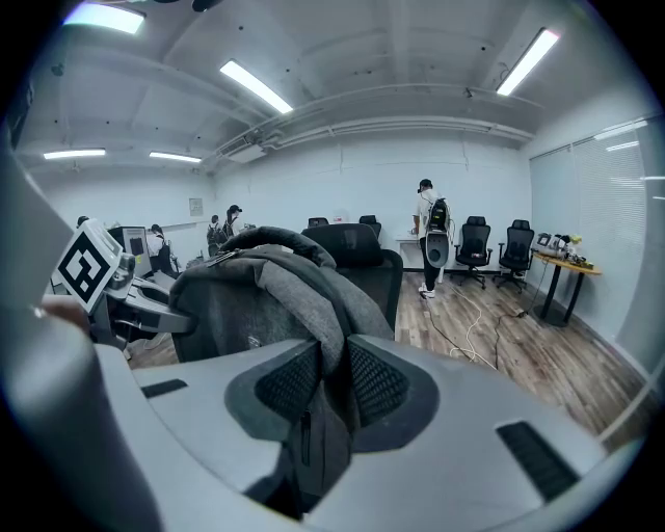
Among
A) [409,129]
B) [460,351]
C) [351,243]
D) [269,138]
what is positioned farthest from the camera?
[269,138]

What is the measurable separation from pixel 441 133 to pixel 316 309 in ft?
12.60

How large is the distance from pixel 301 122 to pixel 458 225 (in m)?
3.83

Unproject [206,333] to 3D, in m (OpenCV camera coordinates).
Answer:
(-0.156, 0.088, 0.148)

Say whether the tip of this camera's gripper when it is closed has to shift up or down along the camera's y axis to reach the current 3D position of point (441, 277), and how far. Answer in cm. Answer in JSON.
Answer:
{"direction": "down", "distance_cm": 24.6}

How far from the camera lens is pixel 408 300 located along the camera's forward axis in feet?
6.48

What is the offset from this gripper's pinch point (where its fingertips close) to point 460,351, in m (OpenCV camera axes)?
(1.085, 0.731, 0.908)

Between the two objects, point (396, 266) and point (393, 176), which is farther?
point (393, 176)

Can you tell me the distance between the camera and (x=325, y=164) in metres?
3.13

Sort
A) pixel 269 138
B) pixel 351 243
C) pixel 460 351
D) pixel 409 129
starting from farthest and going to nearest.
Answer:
pixel 269 138, pixel 409 129, pixel 460 351, pixel 351 243

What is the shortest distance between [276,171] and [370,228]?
3994 mm

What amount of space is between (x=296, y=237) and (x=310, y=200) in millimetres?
3575

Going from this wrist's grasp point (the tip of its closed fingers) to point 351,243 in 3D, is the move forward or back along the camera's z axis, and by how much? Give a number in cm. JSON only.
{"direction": "forward", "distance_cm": 50.8}

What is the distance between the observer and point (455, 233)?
8.227ft

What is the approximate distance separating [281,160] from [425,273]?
13.274ft

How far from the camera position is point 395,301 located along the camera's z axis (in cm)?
60.7

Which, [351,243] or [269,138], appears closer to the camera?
[351,243]

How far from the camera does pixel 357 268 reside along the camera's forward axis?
2.099ft

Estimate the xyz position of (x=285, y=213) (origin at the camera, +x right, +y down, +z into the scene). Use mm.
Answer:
(-1232, -1163, 3694)

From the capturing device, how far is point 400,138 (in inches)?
98.25

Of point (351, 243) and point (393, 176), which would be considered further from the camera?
point (393, 176)

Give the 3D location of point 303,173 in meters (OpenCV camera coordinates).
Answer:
(-0.722, -2.034, 3.330)

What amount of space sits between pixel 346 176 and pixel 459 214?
2.37 meters

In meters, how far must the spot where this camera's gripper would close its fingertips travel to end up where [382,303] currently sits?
0.58

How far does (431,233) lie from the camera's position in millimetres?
1857

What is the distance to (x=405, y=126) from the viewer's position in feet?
7.07

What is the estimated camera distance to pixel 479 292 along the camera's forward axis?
187.1 centimetres
